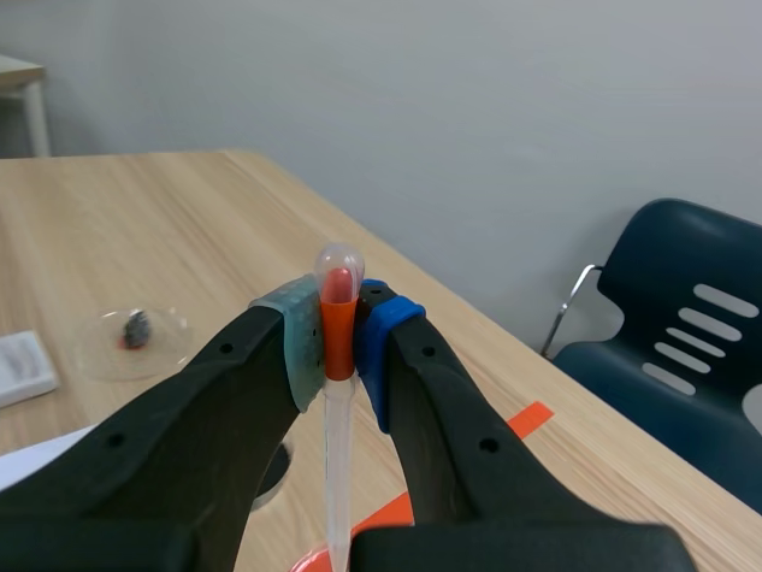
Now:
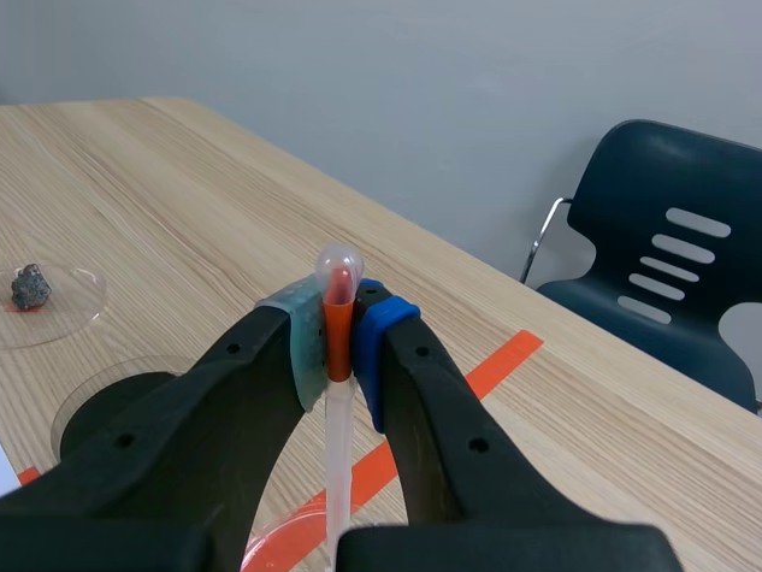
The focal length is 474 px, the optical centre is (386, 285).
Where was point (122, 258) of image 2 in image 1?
[204, 306]
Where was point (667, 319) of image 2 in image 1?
[691, 391]
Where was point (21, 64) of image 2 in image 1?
[118, 106]
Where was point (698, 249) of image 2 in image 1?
[725, 327]
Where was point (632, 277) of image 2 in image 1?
[658, 346]
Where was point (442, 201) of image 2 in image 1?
[479, 256]
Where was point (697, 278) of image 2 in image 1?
[723, 354]
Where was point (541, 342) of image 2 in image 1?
[551, 414]
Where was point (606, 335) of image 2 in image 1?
[612, 413]
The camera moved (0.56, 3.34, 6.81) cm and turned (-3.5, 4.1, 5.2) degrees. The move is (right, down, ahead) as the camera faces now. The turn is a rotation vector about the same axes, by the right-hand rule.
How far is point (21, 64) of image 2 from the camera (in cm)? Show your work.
In image 1: (118, 106)
Lens distortion: too large to triangulate
Depth ≈ 97.2 cm
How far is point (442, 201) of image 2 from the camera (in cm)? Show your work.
In image 1: (479, 256)
Lens distortion: small
With the camera's turn undone = (479, 256) rotated by (3.5, -4.1, -5.2) degrees = (440, 221)
Parallax in y = 221 − 201 = 20 px
Pixels from centre = 221 − 285 = -64 px
Depth = (focal length × move down − pixels from centre × move ahead) ÷ parallax = (474 × 3.34 − (-64) × 6.81) ÷ 20 = (1583.16 − (-435.84)) ÷ 20 = 2019 ÷ 20 = 101.0 cm
